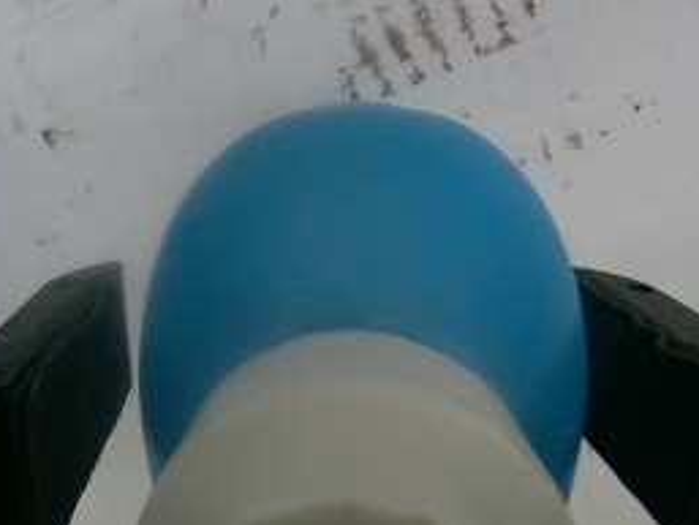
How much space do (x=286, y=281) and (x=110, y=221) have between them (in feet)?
0.580

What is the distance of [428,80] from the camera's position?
0.215 m

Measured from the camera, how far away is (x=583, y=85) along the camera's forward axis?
216 millimetres

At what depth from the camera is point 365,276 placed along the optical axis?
0.074 metres

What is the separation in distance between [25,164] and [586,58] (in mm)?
212

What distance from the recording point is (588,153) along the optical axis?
222 millimetres

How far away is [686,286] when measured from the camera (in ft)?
0.764

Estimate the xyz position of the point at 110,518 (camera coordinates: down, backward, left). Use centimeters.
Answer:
(11.7, -25.8, 10.9)

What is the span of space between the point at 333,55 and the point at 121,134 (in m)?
0.086

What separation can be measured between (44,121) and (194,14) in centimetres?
7.2

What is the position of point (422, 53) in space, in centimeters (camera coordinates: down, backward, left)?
(-7.4, -21.3, -2.5)

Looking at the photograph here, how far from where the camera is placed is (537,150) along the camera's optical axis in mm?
221

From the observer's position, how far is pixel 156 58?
21.2 centimetres

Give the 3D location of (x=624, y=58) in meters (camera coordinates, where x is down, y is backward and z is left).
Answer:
(-0.070, -0.214, -0.094)

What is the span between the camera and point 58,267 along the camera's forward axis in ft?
0.757

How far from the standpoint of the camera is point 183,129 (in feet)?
0.717

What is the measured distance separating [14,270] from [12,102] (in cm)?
6.8

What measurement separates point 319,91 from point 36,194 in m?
0.120
